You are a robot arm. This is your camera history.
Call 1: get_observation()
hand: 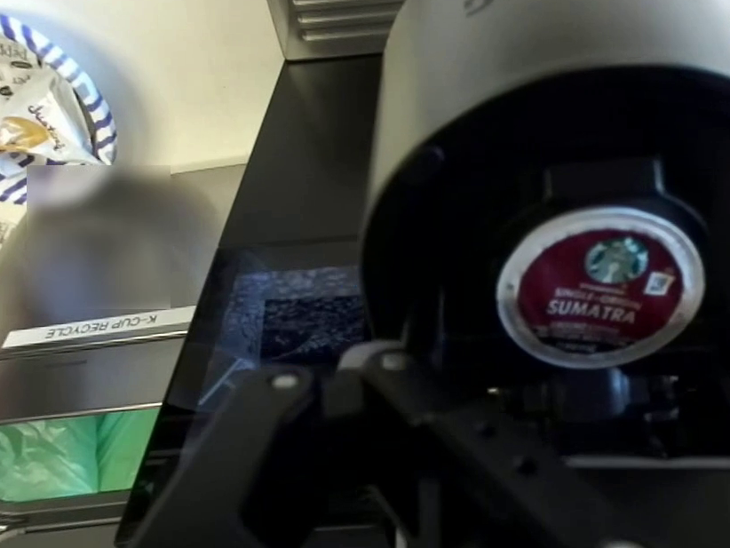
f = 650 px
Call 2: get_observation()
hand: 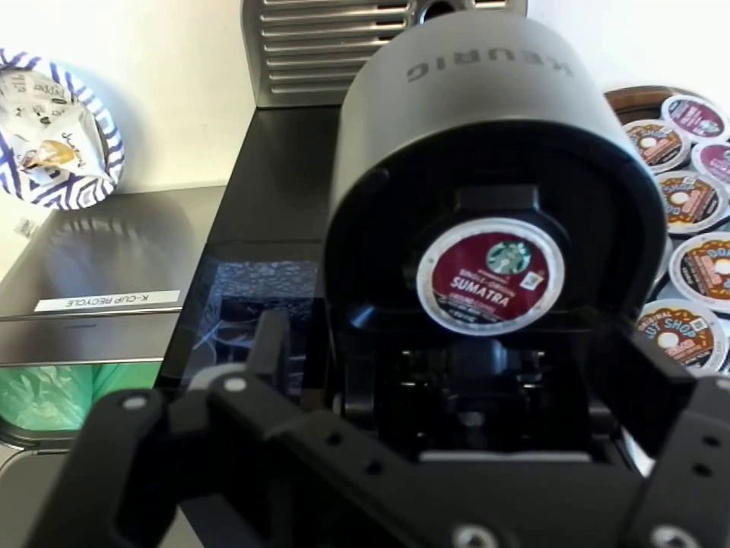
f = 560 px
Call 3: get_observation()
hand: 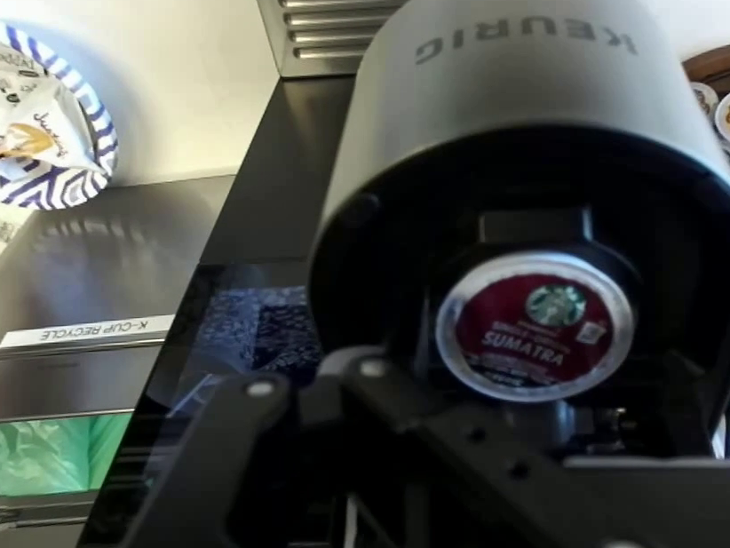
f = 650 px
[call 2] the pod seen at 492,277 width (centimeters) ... 5.1
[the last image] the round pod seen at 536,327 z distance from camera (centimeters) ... 16.5
